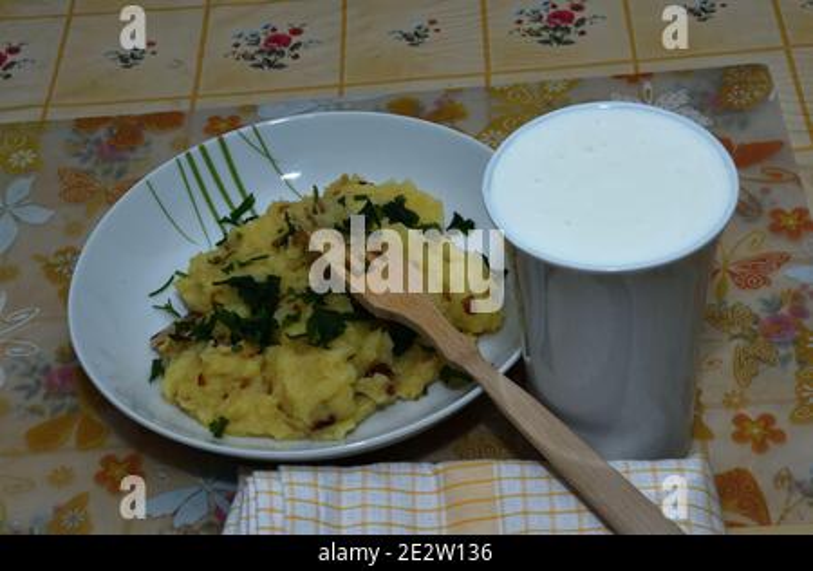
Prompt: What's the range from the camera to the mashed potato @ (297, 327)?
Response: 67.6 cm

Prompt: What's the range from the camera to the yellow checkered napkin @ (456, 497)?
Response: 63.1 cm

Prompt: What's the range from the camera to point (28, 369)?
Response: 73.3 cm

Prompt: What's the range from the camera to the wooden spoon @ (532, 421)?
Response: 61.8 cm

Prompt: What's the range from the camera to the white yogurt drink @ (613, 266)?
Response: 55.8 cm

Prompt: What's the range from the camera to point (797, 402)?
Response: 67.5 cm

